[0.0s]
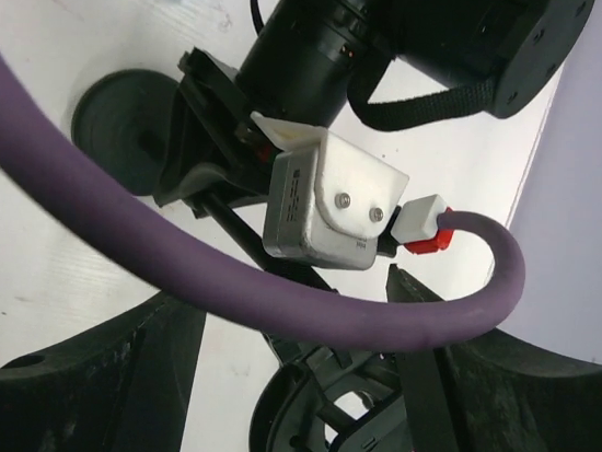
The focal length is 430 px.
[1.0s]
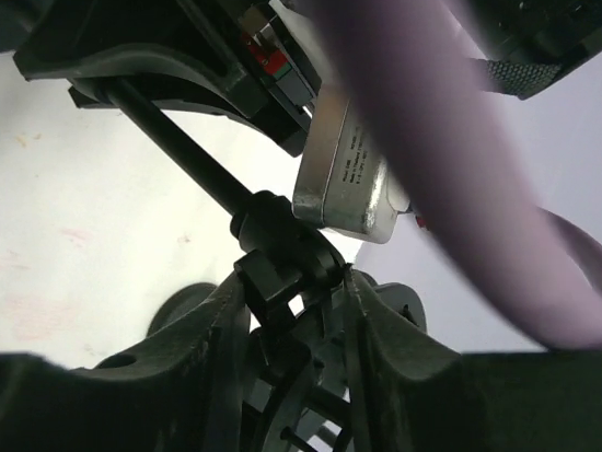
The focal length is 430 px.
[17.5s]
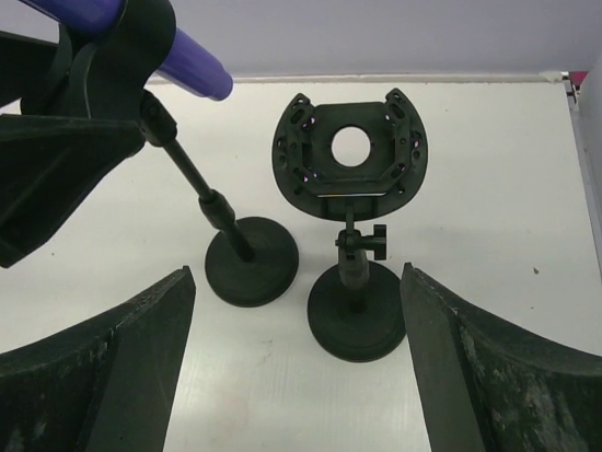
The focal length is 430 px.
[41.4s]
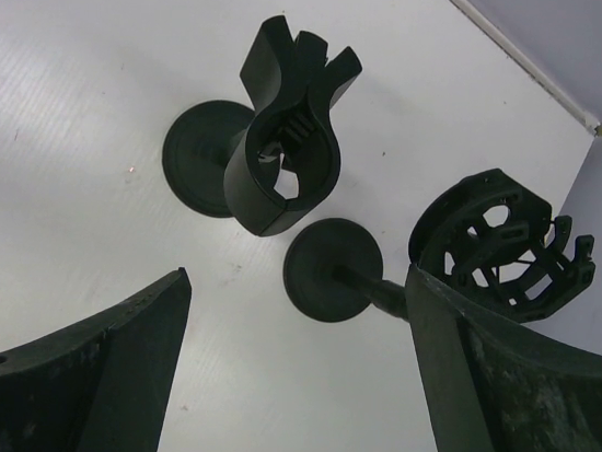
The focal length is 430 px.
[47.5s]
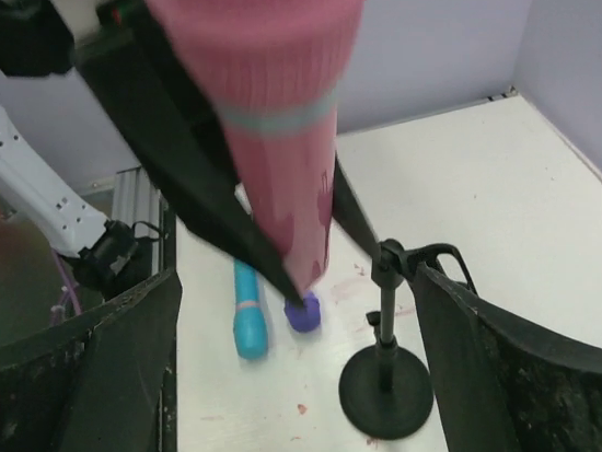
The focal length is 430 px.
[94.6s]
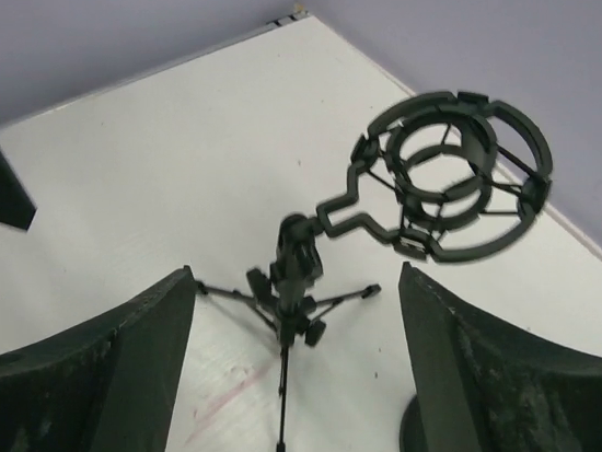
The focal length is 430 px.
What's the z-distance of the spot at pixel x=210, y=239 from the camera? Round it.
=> About 44 cm from the camera.
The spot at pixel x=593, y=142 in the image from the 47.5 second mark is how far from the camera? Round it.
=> 70 cm from the camera.
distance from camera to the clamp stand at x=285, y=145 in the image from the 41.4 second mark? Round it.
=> Approximately 22 cm.
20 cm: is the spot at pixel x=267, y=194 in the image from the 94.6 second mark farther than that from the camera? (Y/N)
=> Y.
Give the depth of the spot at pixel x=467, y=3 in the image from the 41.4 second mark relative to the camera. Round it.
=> I'd say 49 cm.
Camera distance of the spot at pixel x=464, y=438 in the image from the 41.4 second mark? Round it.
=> Roughly 9 cm from the viewpoint.
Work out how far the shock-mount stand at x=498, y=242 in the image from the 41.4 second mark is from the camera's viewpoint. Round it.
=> That's 22 cm.
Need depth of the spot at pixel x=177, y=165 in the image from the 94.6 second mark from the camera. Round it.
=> I'd say 49 cm.
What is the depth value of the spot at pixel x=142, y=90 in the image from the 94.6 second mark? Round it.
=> It's about 54 cm away.
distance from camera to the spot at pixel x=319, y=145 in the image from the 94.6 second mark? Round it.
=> Looks like 52 cm.
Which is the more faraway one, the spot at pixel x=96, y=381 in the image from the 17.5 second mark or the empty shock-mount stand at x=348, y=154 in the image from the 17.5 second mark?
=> The empty shock-mount stand at x=348, y=154 in the image from the 17.5 second mark is more distant.
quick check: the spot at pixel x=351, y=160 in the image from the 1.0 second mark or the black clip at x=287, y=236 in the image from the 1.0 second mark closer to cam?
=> The spot at pixel x=351, y=160 in the image from the 1.0 second mark, it seems.
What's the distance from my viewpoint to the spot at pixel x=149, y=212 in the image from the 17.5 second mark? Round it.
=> It's roughly 56 cm from the lens.
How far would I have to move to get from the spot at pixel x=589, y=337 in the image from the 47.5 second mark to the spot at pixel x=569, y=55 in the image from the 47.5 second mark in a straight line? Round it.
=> Around 48 cm.
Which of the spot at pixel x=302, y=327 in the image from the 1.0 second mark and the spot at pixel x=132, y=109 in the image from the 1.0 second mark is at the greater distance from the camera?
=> The spot at pixel x=132, y=109 in the image from the 1.0 second mark, by depth.
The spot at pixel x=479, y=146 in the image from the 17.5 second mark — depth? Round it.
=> Close to 53 cm.
